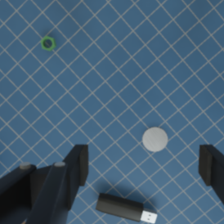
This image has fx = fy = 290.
depth reading for the plug at (124, 209) (centimeters): 23
the nut at (43, 43) observed depth (centimeters): 22
straight-line distance the plug at (124, 209) to the point at (169, 36) (centimeters): 14
camera range to the point at (17, 75) (centimeters): 23
Euclidean distance the point at (56, 36) to the coin at (154, 139) (centimeters): 11
distance from the nut at (43, 43) to the point at (209, 0) (centimeters): 13
